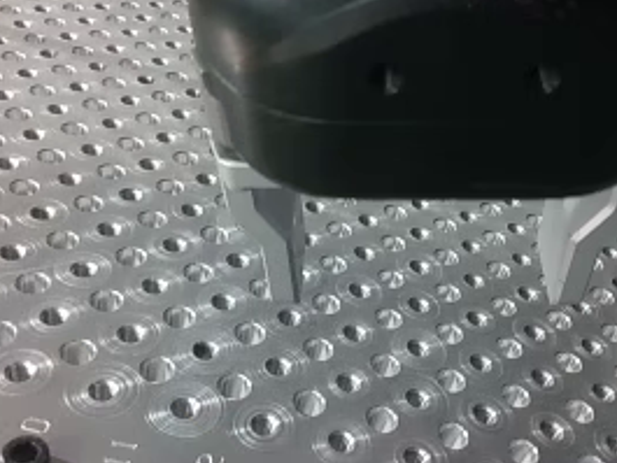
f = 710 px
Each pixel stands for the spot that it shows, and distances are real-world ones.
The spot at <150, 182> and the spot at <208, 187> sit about 0.020 meters from each other.
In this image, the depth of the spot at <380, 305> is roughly 0.223 meters.
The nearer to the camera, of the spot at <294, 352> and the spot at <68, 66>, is the spot at <294, 352>.
